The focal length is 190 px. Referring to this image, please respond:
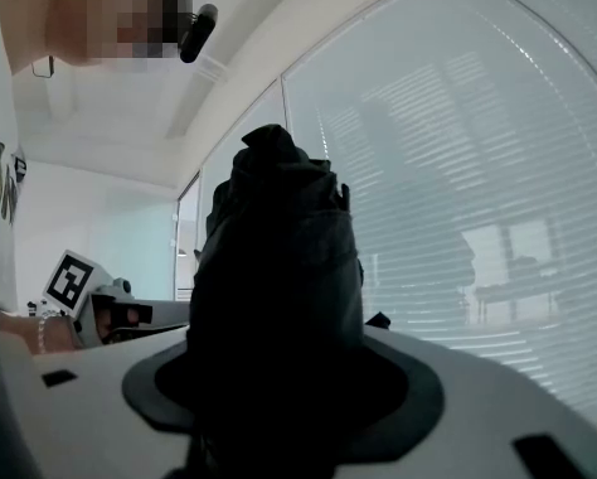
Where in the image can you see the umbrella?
(276, 264)

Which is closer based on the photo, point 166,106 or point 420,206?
point 420,206

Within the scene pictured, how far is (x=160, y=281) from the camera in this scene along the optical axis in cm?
190.0

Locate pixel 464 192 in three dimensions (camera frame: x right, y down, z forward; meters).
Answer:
(0.392, -0.108, 0.363)

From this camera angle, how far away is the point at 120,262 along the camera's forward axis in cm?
160.6

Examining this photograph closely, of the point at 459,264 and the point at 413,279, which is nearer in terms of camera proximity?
the point at 459,264

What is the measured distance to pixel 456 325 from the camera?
0.354m

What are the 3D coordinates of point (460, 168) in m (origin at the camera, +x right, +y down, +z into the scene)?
(0.394, -0.169, 0.366)

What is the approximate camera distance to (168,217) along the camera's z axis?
6.766 ft

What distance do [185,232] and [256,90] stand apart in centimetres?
184.3

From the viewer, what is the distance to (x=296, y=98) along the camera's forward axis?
0.790m

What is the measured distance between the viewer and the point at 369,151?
54.0 centimetres

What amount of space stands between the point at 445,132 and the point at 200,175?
179.8 centimetres

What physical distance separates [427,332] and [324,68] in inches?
41.68

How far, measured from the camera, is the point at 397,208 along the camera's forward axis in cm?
48.0

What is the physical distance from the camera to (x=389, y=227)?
492mm

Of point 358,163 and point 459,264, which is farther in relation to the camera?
point 358,163

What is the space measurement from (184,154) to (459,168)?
8.871 ft
